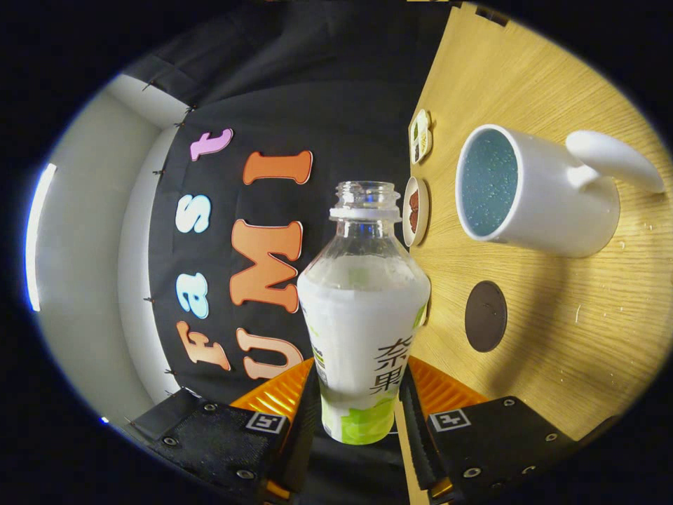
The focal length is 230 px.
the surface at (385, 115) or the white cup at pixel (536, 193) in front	The white cup at pixel (536, 193)
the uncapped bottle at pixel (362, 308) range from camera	0.08 meters
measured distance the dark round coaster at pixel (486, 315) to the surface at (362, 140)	0.80 meters
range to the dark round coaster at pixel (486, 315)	0.23 meters
